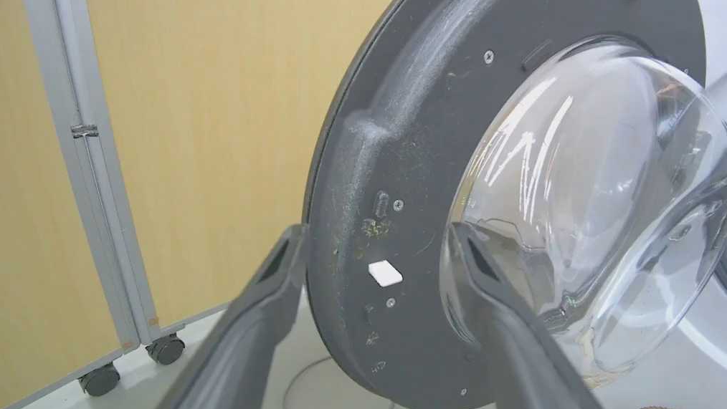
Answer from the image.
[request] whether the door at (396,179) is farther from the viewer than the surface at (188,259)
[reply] no
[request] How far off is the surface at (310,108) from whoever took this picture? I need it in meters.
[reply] 0.775 m
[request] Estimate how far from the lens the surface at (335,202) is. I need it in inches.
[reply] 8.1 in
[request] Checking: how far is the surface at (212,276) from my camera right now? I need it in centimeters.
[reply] 75.1 cm
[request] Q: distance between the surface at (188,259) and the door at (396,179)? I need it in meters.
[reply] 0.628 m
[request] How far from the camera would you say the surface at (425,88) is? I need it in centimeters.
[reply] 19.8 cm
